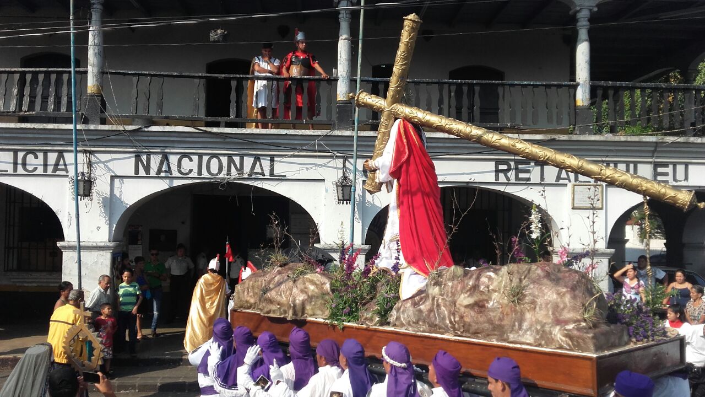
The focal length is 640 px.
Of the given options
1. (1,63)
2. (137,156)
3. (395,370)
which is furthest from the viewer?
(1,63)

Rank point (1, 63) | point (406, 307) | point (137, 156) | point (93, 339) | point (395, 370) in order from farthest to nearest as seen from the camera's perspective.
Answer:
point (1, 63) > point (137, 156) > point (93, 339) > point (406, 307) > point (395, 370)

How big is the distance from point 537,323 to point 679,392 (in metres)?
1.39

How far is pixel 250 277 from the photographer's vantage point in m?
7.16

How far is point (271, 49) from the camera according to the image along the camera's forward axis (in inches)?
460

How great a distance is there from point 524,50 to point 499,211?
11.6ft

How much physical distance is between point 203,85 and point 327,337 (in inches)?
278

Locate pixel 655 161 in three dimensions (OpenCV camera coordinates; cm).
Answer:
(520, -63, 1098)

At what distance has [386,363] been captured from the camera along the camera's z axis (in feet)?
15.0

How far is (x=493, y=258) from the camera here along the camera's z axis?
14406 mm

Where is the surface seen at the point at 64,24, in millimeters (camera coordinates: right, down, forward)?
(-5748, -3464, 12773)

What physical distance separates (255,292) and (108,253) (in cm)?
466

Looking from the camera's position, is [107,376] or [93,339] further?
[107,376]

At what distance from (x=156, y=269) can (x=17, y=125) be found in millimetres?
3340

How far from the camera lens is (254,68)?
37.2ft

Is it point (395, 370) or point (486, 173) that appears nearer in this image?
point (395, 370)

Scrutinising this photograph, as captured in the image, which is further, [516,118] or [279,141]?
[516,118]

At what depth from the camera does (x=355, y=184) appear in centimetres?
1063

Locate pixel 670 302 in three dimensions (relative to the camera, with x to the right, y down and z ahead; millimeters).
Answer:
(4599, 1501, 9266)

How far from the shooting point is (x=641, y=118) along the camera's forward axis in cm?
1128

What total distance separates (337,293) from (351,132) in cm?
508

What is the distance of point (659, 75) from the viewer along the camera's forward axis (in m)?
16.8

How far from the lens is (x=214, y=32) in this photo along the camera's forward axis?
11656 mm
